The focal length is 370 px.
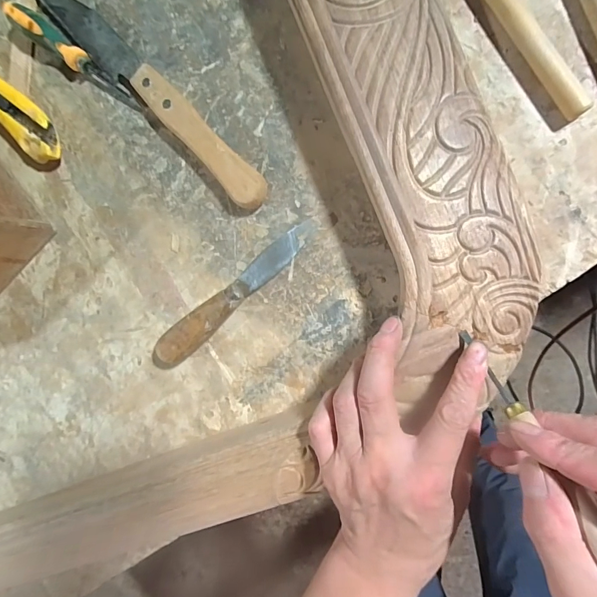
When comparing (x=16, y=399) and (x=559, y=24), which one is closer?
(x=559, y=24)

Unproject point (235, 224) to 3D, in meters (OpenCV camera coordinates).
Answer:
(-0.051, -0.061, 0.309)

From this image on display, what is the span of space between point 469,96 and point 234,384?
0.278 meters

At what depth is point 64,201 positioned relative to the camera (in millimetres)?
344

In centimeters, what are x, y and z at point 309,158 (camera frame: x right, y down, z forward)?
(0.9, -11.1, 29.3)

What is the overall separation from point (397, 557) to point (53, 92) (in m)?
0.454

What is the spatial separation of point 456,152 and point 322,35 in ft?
0.385

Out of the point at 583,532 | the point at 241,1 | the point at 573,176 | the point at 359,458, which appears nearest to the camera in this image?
the point at 583,532

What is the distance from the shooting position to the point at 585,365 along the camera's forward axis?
102.9 cm

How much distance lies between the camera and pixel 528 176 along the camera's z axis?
0.848 ft

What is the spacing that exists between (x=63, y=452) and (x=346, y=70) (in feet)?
1.323

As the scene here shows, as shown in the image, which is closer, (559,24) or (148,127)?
(559,24)

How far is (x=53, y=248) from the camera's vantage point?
35.0 cm

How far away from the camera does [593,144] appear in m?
0.246

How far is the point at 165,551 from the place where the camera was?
138.2 centimetres

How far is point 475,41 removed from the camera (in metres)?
0.262

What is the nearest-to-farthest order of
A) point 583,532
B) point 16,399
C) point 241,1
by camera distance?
1. point 583,532
2. point 241,1
3. point 16,399

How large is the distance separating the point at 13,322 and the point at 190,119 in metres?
0.254

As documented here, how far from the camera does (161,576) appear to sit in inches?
54.15

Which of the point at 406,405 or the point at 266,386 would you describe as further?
the point at 266,386

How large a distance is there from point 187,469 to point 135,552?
13.5 cm

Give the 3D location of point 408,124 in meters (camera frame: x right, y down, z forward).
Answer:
(0.072, -0.114, 0.238)

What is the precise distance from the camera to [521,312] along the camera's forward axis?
9.61 inches
